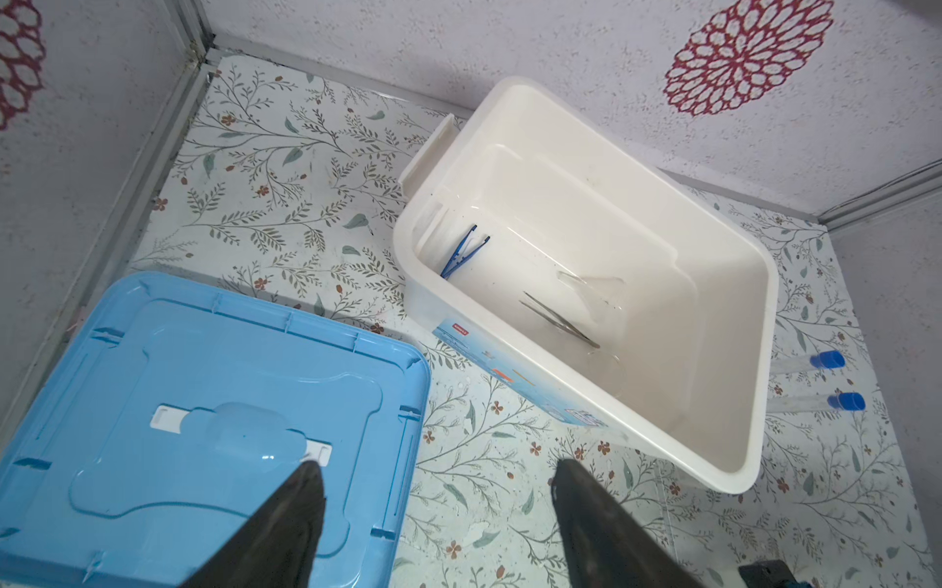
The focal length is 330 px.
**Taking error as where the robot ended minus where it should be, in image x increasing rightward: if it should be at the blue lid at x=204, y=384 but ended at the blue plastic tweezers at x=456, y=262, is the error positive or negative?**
Positive

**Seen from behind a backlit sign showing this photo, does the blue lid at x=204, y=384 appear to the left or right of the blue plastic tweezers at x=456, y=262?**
Right

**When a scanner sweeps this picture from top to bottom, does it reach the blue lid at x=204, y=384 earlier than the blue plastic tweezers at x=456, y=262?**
No

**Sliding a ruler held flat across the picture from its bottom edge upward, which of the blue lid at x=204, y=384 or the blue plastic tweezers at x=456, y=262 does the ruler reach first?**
The blue lid

